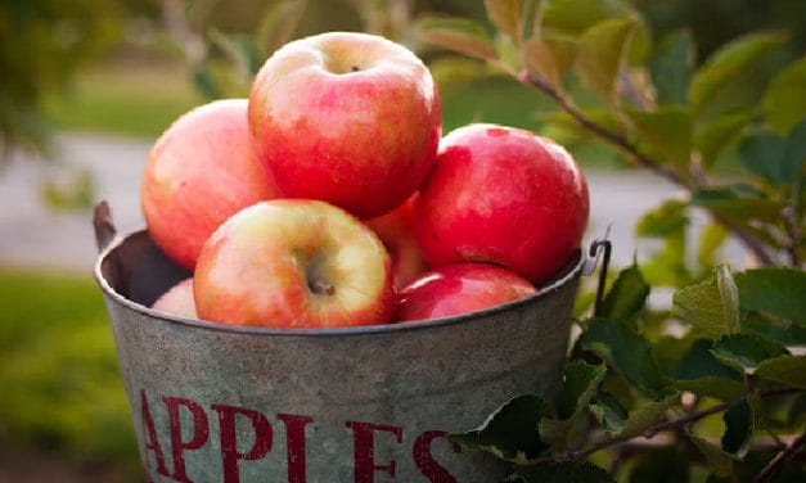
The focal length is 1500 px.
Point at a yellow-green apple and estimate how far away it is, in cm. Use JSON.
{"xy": [293, 269], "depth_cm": 59.5}
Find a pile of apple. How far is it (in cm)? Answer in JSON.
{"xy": [352, 198], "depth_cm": 64.0}
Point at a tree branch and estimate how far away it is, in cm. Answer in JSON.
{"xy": [642, 161], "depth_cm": 74.9}
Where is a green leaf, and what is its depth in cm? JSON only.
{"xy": [509, 430], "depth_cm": 57.6}
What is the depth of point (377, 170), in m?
0.63
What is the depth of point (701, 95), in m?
0.72
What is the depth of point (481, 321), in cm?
56.2
